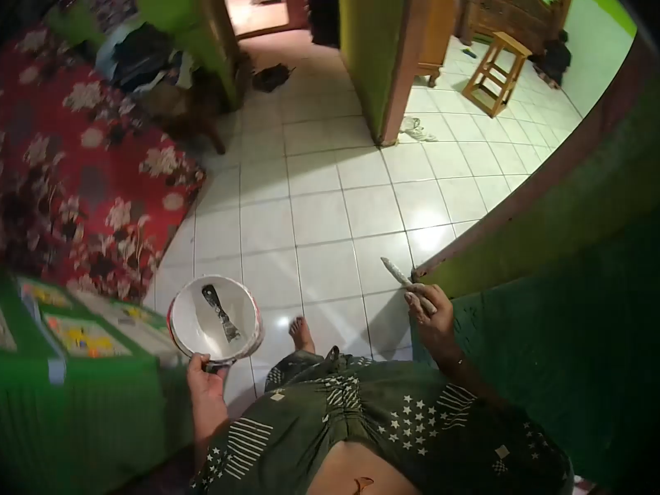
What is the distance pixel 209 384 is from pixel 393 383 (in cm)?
32.6

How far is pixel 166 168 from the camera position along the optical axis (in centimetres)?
108.8

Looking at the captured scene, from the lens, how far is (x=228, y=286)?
0.617 metres

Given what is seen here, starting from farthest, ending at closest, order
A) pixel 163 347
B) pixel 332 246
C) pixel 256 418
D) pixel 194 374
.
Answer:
1. pixel 332 246
2. pixel 163 347
3. pixel 194 374
4. pixel 256 418

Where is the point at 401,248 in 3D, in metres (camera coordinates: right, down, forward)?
(0.371, 0.004, 1.285)

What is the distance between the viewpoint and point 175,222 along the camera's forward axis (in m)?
1.227

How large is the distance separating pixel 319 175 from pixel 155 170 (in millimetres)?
912

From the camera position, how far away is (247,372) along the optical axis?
107.0 centimetres

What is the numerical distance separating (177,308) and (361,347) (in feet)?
2.946

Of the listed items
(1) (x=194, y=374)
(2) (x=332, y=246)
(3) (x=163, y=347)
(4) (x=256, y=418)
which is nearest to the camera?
(4) (x=256, y=418)

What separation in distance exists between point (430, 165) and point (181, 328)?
1490 millimetres

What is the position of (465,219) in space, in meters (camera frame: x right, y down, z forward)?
(0.781, -0.156, 1.305)

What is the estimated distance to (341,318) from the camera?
3.812ft

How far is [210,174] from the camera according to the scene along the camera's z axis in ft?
4.571

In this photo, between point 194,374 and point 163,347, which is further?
point 163,347

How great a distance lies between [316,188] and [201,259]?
75.4cm

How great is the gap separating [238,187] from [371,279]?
0.899 metres

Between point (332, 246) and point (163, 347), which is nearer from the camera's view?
point (163, 347)

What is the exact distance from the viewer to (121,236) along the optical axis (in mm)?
950

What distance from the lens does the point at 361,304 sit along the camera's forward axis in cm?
119.6

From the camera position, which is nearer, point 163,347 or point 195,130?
point 163,347

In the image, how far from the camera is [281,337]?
1123 mm

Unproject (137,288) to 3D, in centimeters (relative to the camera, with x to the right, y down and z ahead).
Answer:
(-102.7, 23.0, 106.1)
